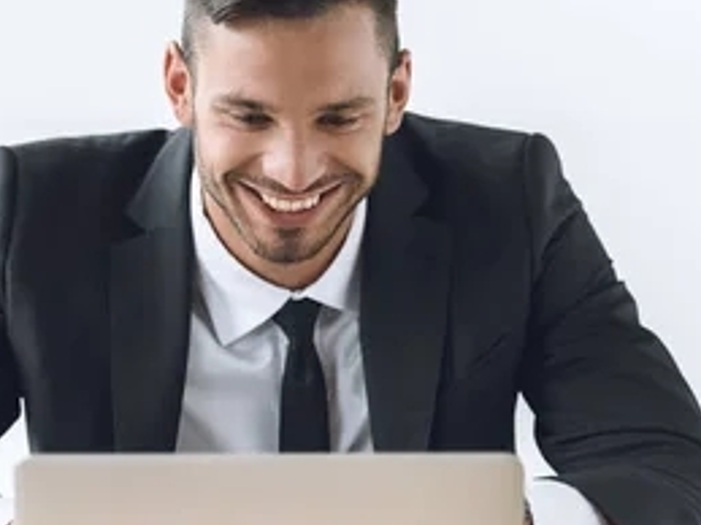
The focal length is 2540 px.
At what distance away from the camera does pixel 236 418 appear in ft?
9.62

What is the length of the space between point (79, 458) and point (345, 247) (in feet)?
3.27

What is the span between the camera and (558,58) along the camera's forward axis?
443cm

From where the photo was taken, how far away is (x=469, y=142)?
3.06m

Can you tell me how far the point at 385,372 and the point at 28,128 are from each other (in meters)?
1.63

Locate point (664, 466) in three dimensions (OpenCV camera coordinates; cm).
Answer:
(33, 22, 270)

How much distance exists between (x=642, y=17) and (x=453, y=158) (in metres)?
1.50

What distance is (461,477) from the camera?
2002 millimetres

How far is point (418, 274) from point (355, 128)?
0.24 metres

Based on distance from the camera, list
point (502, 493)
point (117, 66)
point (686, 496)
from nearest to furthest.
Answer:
point (502, 493), point (686, 496), point (117, 66)

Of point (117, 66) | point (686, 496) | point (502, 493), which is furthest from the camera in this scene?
point (117, 66)

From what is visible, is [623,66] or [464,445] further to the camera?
[623,66]

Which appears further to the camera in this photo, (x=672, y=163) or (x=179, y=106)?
(x=672, y=163)

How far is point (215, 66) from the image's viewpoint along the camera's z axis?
2.74m

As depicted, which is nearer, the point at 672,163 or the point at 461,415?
the point at 461,415

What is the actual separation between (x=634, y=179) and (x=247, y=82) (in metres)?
1.85

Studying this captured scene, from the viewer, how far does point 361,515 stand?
2.01m

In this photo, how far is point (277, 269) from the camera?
2.90 metres

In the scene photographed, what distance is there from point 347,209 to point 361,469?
86cm

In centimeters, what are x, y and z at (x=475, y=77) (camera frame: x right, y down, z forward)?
(21, -32, 440)

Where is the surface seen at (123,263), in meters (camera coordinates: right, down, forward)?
(-0.26, 0.00, 2.92)

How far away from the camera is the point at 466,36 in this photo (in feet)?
14.5

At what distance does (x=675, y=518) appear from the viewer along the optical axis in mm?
2499
